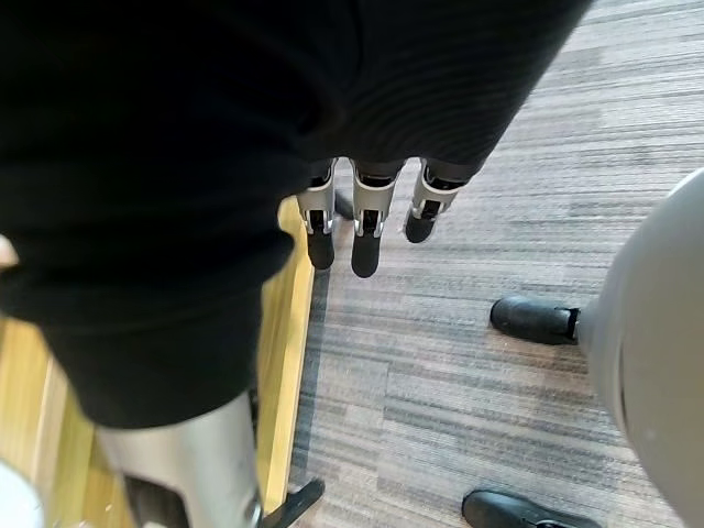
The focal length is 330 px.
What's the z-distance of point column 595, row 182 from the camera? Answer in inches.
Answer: 19.4
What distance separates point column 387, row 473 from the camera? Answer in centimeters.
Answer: 57.2
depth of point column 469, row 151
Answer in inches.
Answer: 3.2
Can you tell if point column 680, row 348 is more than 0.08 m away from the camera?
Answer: yes
